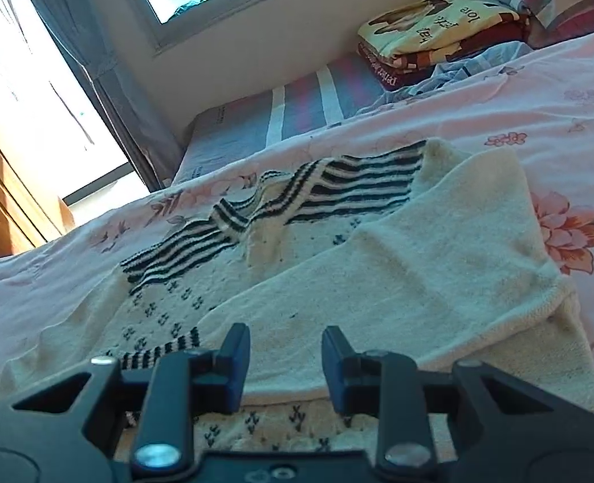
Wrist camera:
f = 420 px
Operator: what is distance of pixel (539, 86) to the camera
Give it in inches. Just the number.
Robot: 15.1
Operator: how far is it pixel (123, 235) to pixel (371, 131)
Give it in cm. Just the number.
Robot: 33.6
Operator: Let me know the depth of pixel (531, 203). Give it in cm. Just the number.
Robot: 26.7
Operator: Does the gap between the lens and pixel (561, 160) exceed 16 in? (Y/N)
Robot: N
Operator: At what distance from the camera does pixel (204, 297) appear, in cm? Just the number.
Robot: 35.4
